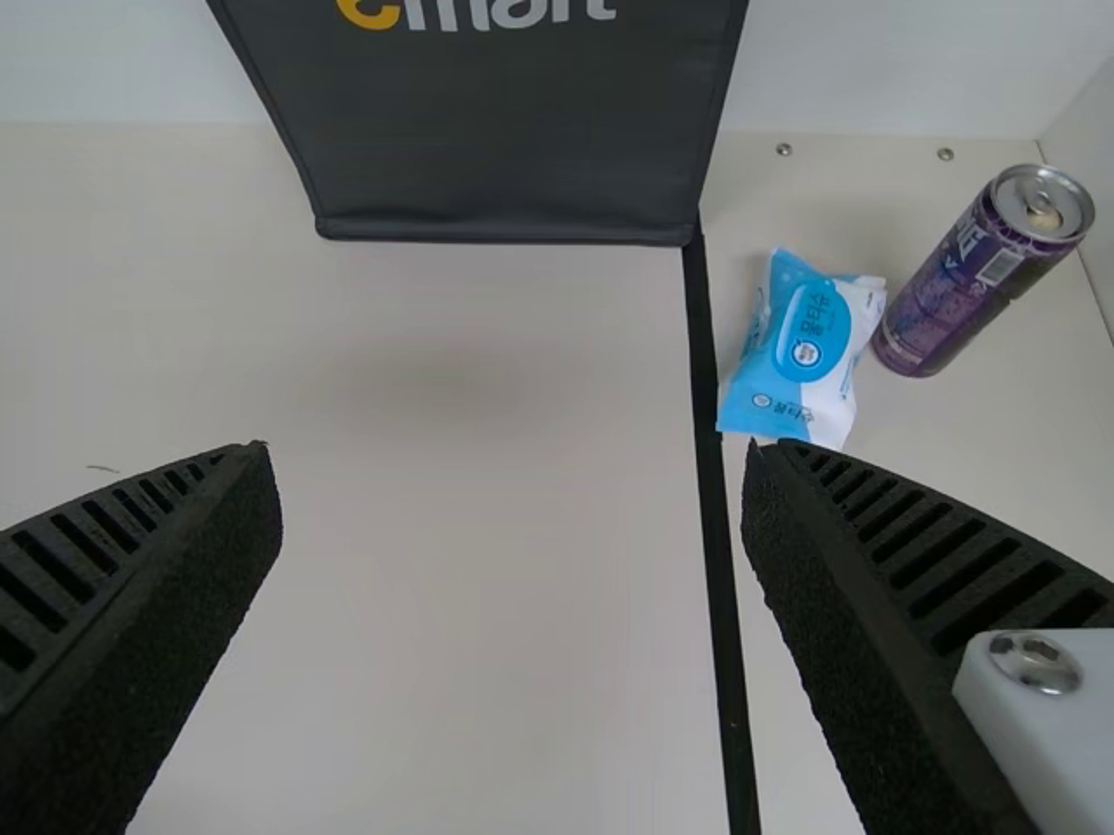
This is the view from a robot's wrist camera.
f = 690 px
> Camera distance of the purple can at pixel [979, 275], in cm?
39.1
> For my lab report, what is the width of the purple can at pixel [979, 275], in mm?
53
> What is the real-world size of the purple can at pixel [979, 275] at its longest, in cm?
15.9
